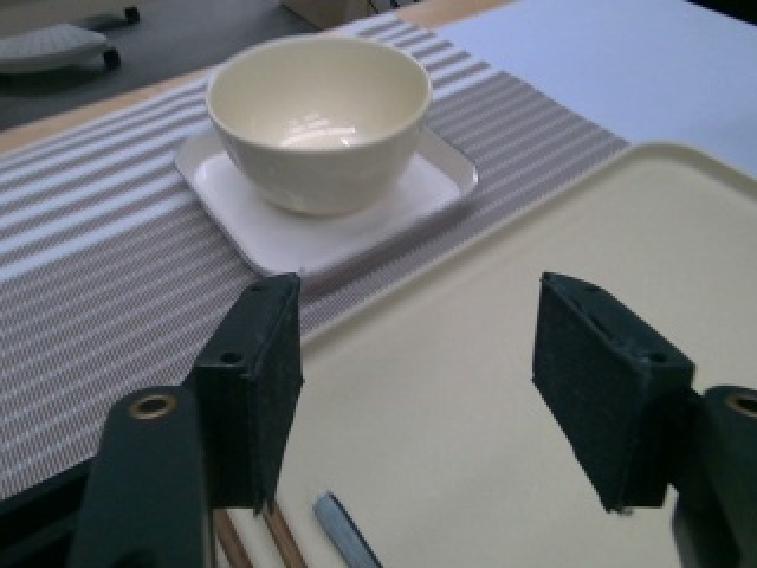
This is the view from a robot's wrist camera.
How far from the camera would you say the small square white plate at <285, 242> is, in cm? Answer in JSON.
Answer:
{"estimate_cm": 29.2}
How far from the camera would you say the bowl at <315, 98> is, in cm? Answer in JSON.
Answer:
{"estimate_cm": 32.3}
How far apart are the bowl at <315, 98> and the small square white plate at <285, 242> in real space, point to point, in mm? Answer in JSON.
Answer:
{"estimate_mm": 100}
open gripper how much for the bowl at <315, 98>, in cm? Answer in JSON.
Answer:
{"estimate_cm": 10.2}
